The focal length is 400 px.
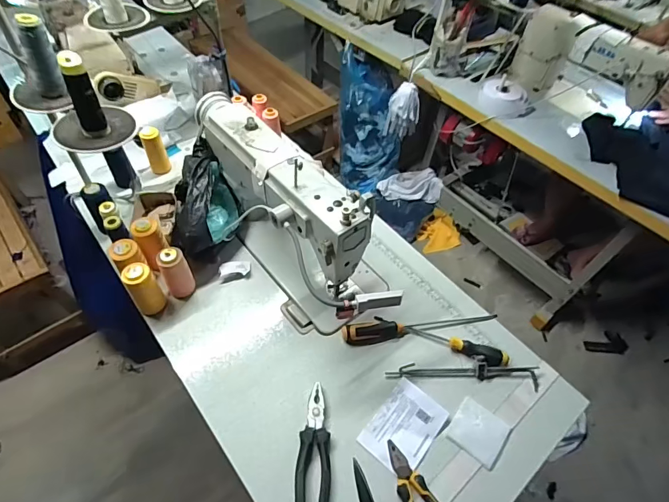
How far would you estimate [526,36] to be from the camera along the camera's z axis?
4.160 feet

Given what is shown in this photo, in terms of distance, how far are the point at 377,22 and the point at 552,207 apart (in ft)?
3.516

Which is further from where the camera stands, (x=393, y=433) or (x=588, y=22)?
(x=588, y=22)

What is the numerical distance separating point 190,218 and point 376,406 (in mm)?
478

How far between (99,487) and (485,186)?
2.024 metres

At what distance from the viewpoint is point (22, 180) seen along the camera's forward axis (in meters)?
1.909

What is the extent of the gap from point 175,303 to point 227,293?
0.099 meters

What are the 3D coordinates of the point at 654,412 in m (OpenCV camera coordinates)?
(1.148, 0.579, 1.425)

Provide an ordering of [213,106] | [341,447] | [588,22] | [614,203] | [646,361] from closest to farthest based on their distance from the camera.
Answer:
[341,447] → [213,106] → [614,203] → [588,22] → [646,361]

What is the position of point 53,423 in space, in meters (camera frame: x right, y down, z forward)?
(-0.891, 0.548, 1.260)

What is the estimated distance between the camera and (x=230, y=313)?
764mm

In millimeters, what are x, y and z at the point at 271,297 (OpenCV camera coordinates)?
(-125, 91, 787)

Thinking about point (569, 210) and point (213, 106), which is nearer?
point (213, 106)

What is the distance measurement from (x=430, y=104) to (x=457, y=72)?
51.6cm

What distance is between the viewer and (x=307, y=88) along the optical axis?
6.139ft

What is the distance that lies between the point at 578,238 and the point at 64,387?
2.015 m

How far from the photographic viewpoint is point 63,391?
4.303ft

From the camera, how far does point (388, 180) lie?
67.83 inches

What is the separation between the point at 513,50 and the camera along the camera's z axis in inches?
53.10

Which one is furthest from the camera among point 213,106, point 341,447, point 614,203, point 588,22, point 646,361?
point 646,361

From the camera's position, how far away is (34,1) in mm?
1026

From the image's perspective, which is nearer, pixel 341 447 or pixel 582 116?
pixel 341 447

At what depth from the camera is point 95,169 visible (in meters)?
0.947
